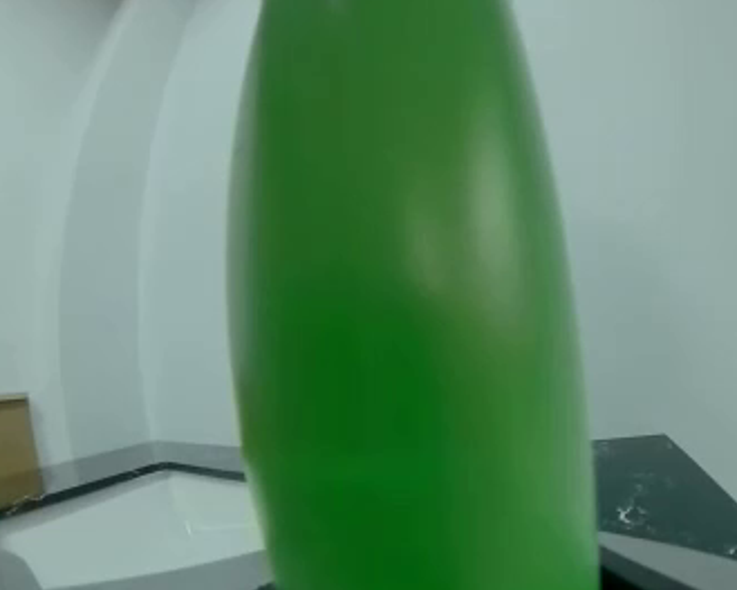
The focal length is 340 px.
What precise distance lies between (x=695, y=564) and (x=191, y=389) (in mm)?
786

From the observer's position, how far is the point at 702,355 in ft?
0.80

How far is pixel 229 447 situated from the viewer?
58.6 centimetres

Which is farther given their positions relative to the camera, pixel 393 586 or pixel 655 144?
pixel 655 144

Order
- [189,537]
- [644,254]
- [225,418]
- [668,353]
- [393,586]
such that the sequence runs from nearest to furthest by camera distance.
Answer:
[393,586], [668,353], [644,254], [189,537], [225,418]

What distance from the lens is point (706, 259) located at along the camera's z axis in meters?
0.26

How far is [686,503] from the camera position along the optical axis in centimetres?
11.9

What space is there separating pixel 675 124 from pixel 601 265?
214mm

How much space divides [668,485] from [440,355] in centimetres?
25.0

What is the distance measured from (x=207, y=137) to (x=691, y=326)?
944 millimetres

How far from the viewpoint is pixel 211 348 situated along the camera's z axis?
2.136 feet

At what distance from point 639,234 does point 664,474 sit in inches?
10.47

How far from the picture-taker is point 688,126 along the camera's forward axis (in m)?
0.28

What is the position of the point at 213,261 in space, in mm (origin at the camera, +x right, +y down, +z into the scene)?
(-295, -68, 674)

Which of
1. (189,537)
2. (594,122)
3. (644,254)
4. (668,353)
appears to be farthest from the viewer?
(189,537)

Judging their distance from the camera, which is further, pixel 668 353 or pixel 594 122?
pixel 594 122

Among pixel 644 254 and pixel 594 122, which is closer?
pixel 644 254

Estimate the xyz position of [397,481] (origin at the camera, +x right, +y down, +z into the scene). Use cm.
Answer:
(0.3, 2.4, 4.1)

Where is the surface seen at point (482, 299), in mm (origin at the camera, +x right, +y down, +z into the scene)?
(15, 0, 45)

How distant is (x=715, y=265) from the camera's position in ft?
0.81

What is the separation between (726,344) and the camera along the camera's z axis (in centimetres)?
22.8

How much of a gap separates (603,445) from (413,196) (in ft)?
1.15

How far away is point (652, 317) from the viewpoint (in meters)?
0.28
